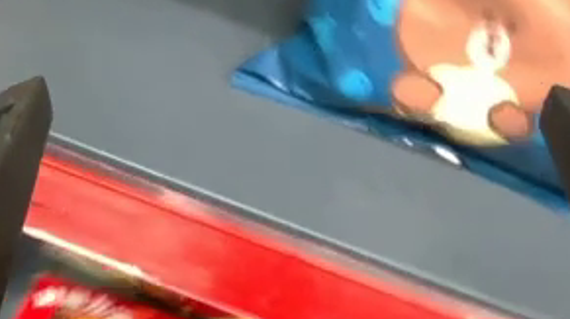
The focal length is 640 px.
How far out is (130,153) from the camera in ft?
0.978

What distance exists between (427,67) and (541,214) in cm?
10.3

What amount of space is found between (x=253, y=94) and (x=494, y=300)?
0.510 ft

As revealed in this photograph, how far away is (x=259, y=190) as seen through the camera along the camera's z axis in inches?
12.02

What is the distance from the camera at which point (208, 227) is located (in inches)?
11.26

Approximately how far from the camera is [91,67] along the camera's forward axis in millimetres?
326

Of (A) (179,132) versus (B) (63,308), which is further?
(B) (63,308)

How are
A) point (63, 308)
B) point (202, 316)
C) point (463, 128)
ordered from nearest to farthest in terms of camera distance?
1. point (463, 128)
2. point (63, 308)
3. point (202, 316)

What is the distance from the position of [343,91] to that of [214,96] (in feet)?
0.223

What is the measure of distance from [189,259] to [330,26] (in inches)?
5.18

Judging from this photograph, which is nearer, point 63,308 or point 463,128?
point 463,128

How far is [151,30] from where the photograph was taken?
35.6 centimetres

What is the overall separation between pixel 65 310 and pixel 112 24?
305mm

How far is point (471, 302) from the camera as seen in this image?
0.295 metres

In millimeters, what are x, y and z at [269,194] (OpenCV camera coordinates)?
(-8, 16, 305)

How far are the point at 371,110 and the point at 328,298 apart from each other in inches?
3.80

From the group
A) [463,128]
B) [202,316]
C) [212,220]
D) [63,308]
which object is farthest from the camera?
[202,316]

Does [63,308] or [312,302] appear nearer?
[312,302]

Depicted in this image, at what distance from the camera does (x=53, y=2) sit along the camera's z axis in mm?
349

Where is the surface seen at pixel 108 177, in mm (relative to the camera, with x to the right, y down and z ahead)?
(-78, 8, 282)

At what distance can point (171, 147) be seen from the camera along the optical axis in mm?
307

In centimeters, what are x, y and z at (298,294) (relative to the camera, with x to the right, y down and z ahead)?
(0.6, 6.1, 29.5)

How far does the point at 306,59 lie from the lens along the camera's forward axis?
1.099 ft
